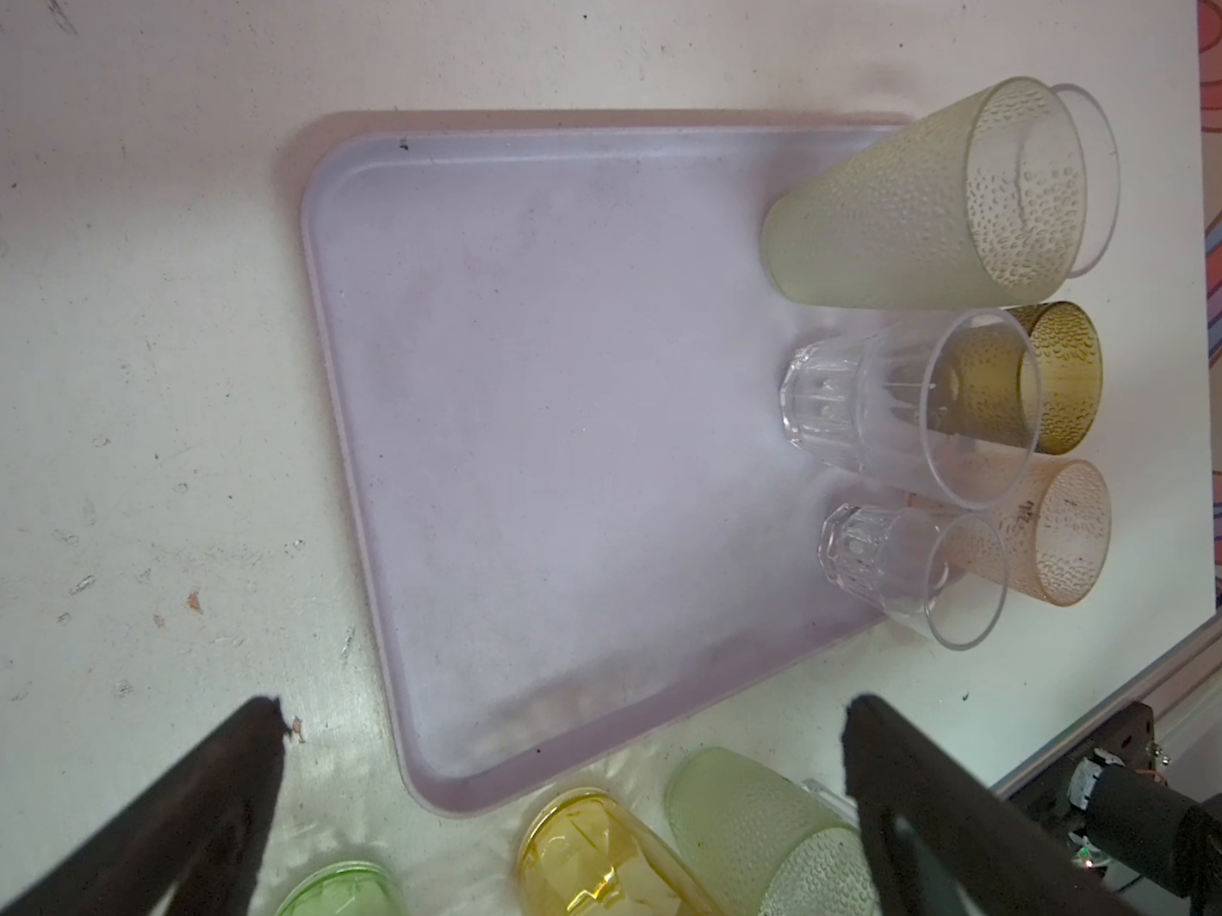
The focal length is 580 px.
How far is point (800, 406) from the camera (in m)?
0.320
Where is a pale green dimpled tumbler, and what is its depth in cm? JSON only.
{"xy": [767, 847], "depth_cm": 24.6}
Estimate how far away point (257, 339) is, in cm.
21.9
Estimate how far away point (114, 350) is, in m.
0.202
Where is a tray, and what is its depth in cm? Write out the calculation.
Position in the image: (561, 331)
Edge pixels: (596, 130), (608, 750)
Span in the image = √((608 − 596)² + (750 − 130)²) = 620 px
Physical span ≈ 27.6 cm
Distance from the camera = focal length × physical span / span in the image = 580 × 27.6 / 620 = 25.8 cm
